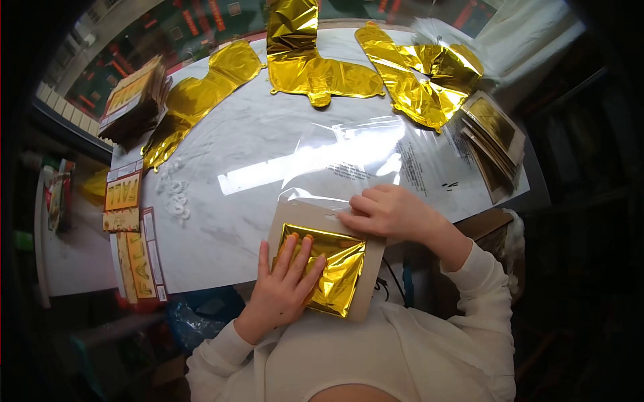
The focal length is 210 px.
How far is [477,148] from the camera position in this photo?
1.249ft

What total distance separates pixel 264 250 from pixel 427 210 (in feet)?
0.87

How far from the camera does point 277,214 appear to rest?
34.7 cm

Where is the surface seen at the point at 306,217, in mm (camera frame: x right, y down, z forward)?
(-38, 7, 349)

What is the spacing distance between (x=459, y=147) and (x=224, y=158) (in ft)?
1.66

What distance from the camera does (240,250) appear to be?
0.33m

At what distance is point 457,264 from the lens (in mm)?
276

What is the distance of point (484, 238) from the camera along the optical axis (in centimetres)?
71.7

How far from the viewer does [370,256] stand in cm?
32.0

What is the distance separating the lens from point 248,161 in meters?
0.36

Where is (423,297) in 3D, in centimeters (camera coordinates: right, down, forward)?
(49.9, 44.4, 94.3)

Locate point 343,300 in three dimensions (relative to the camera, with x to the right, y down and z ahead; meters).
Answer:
(0.022, 0.130, 0.291)

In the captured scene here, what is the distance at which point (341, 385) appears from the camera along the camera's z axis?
0.637 ft

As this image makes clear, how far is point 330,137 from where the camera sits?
37.0cm

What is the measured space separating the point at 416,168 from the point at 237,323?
43.8 centimetres
